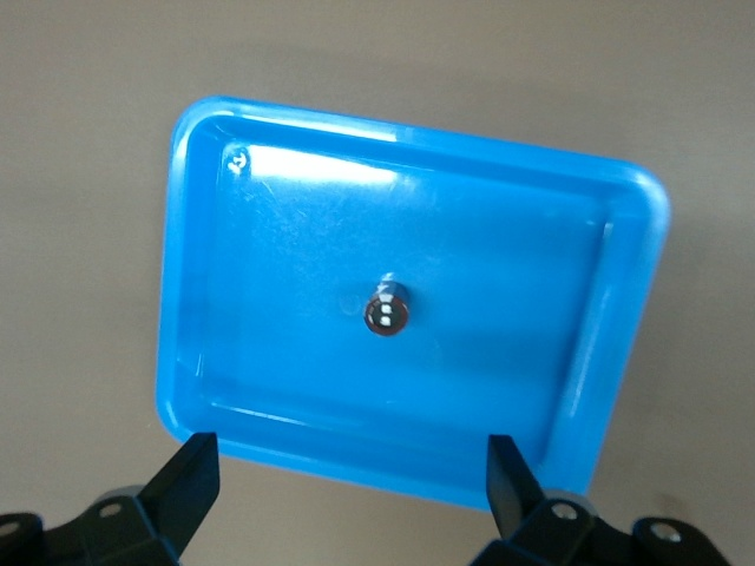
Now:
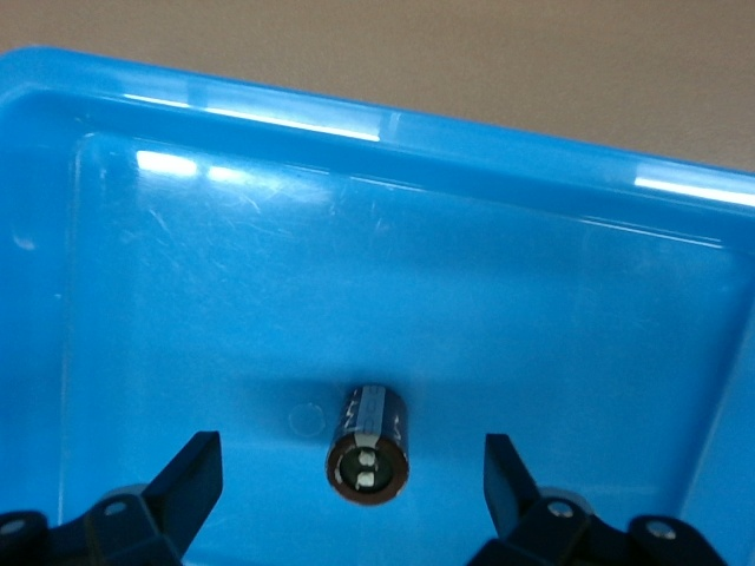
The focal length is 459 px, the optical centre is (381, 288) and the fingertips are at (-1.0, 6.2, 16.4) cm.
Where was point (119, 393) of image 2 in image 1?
[241, 291]
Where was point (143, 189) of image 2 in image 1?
[258, 170]
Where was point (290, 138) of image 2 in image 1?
[345, 140]
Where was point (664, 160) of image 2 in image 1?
[552, 150]
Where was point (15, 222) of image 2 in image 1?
[190, 194]
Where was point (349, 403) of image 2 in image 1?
[376, 289]
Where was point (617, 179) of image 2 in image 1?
[525, 160]
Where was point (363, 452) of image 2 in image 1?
[384, 305]
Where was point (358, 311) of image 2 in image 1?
[380, 238]
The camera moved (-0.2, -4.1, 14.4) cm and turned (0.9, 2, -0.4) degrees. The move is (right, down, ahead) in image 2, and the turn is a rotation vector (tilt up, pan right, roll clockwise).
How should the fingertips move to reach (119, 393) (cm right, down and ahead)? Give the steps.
Same point in image 1: (241, 291)
Lens distortion: small
Corrected for the turn = (241, 291) rotated by (-0.9, -2, 0.4) degrees = (223, 297)
Parallax in x = 223 - 119 = 104 px
Pixels from centre = 223 - 381 = -158 px
Depth = (focal length * move right - pixels from centre * move ahead) / parallax = (459 * (-0.2) - (-158) * 14.4) / 104 = (-91.8 - (-2275.2)) / 104 = 2183.4 / 104 = 21.0 cm
Right of the camera ~ -12.1 cm
Down from the camera ~ 4.9 cm
Offset = (right, down, depth) - fingertips = (-12.1, 4.9, 21.0) - (-1.0, 6.2, 16.4) = (-11.1, -1.3, 4.6) cm
Would closing now pinch that exact spot? no
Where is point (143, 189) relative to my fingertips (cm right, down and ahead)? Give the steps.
Same point in image 1: (258, 170)
Lens distortion: small
Corrected for the turn = (258, 170) rotated by (-0.9, -2, 0.4) degrees = (242, 176)
Parallax in x = 242 - 143 = 99 px
Pixels from centre = 242 - 381 = -139 px
Depth = (focal length * move right - pixels from centre * move ahead) / parallax = (459 * (-0.2) - (-139) * 14.4) / 99 = (-91.8 - (-2001.6)) / 99 = 1909.8 / 99 = 19.3 cm
Right of the camera = (x - centre x) * depth / focal length = (143 - 381) * 19.3 / 459 = -10.0 cm
Down from the camera = (y - centre y) * depth / focal length = (189 - 288) * 19.3 / 459 = -4.2 cm
Offset = (right, down, depth) - fingertips = (-10.0, -4.2, 19.3) - (-1.0, 6.2, 16.4) = (-9.0, -10.4, 2.9) cm
Would closing now pinch that exact spot? no
